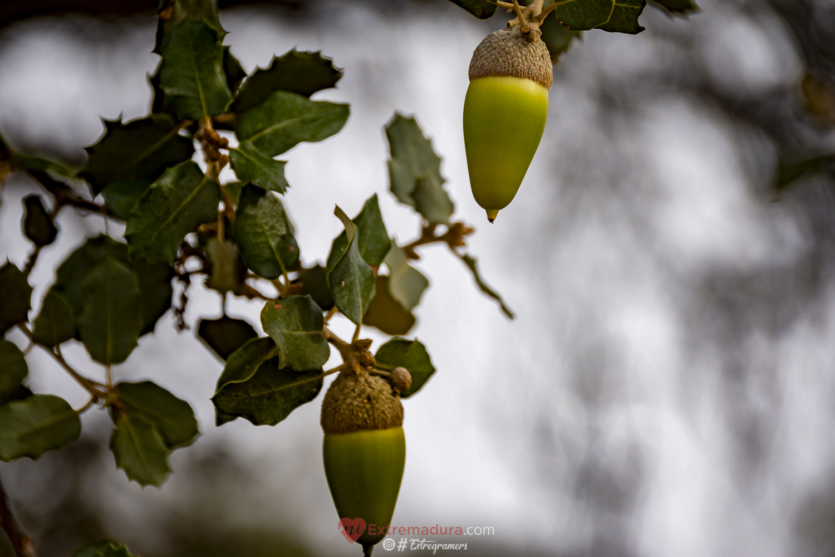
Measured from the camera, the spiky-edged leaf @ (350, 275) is 169 mm away.
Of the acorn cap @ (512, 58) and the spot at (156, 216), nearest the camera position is the acorn cap @ (512, 58).
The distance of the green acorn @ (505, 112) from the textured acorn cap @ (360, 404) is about 61 mm.
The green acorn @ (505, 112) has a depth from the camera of 149 mm.
